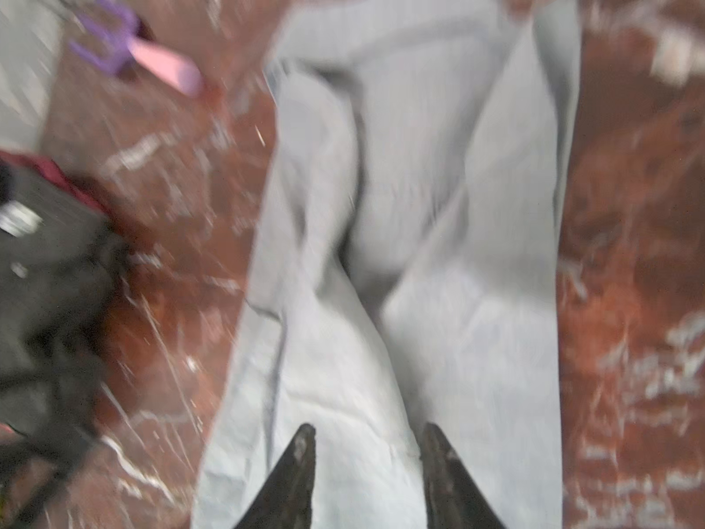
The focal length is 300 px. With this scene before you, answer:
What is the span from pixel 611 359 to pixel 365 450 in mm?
144

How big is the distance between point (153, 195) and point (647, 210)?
1.323 feet

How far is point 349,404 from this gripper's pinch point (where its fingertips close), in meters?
0.09

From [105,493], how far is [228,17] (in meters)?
0.46

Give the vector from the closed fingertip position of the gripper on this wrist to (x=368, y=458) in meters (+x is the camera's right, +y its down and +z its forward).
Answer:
(0.007, 0.057, 0.082)

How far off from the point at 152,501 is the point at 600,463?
0.36 m

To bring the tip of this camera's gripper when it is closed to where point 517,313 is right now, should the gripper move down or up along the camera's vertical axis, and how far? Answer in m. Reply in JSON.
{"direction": "up", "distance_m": 0.026}

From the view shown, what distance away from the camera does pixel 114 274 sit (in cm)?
32.1

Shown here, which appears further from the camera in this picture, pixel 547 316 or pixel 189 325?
pixel 189 325

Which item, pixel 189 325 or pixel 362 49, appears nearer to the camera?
pixel 362 49

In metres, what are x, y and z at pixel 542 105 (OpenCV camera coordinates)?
(0.092, -0.072, 0.140)

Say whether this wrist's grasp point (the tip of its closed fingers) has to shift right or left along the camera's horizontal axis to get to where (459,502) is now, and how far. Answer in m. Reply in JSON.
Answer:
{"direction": "right", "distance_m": 0.020}

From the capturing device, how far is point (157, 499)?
0.28m

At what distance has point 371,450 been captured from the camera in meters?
0.17

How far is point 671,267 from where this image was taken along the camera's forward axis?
0.15 meters

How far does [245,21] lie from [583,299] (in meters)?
0.35

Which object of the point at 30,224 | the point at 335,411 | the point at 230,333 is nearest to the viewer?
the point at 335,411

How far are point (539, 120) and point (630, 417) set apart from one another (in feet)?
0.49

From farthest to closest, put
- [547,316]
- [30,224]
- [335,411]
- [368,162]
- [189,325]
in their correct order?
[30,224] → [189,325] → [368,162] → [335,411] → [547,316]

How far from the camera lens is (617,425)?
0.15 m

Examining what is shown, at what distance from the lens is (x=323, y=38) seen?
0.726ft

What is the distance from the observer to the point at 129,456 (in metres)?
0.30

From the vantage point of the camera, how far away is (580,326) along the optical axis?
0.16 metres

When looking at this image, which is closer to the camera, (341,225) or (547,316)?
(547,316)

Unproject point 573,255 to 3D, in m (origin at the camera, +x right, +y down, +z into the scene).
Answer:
(0.127, -0.005, 0.165)

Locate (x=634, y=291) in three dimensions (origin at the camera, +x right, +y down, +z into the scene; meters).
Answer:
(0.150, 0.013, 0.152)

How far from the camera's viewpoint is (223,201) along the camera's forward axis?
11.00 inches
